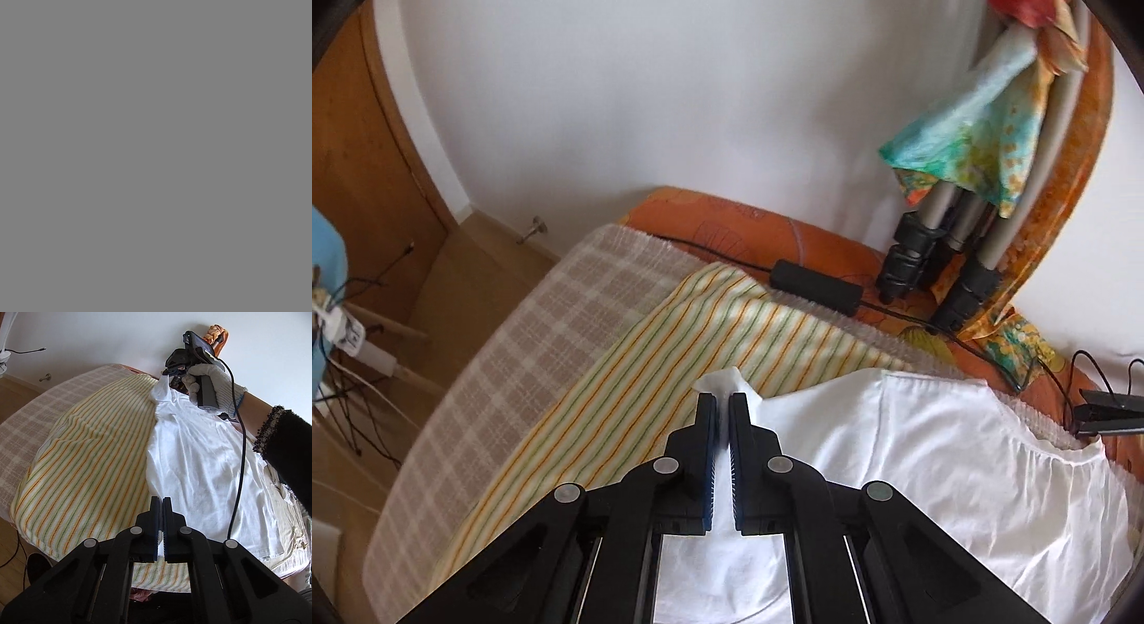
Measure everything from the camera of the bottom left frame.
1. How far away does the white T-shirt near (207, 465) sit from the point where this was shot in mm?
275
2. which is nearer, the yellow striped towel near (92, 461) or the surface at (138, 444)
yellow striped towel near (92, 461)
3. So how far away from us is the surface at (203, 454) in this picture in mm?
291
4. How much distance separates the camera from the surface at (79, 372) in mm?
566
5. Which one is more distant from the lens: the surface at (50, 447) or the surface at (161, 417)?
surface at (161, 417)
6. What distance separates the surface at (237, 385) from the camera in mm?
202
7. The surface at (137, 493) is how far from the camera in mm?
184
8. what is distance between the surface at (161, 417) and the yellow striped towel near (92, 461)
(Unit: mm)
181
